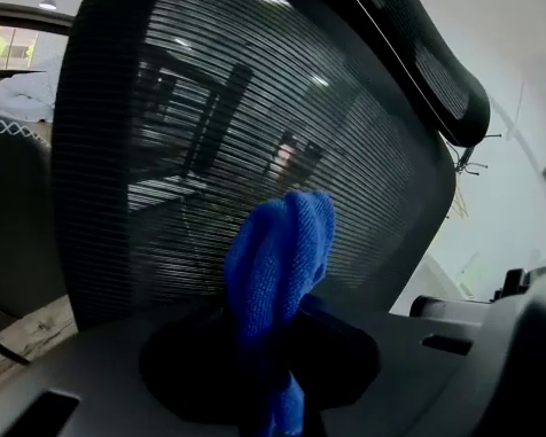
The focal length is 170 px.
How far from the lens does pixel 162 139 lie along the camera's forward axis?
0.250 feet

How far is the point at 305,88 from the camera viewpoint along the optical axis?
105 mm

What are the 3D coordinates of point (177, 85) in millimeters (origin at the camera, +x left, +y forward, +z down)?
(50, 69, -71)

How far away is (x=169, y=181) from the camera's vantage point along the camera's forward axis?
8.6cm

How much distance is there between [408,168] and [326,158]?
0.15 m

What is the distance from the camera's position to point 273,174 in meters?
0.12

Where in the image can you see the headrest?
(396,44)

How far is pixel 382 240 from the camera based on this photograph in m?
0.22

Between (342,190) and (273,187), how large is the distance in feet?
0.24

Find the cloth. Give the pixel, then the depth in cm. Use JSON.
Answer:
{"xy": [281, 262], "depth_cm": 7.6}

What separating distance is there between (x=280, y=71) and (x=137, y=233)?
0.14 m

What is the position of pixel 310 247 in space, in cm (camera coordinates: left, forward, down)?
(-1.7, 7.8, 1.3)

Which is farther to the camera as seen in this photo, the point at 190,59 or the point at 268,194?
the point at 268,194

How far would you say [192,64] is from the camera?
6.8 centimetres

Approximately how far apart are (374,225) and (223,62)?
219 mm

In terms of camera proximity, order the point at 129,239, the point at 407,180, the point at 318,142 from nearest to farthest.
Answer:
the point at 129,239
the point at 318,142
the point at 407,180

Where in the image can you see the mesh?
(178, 125)

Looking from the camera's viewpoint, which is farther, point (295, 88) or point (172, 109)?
point (295, 88)

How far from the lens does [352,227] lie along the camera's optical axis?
7.09 inches

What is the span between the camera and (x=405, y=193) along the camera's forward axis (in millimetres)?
214
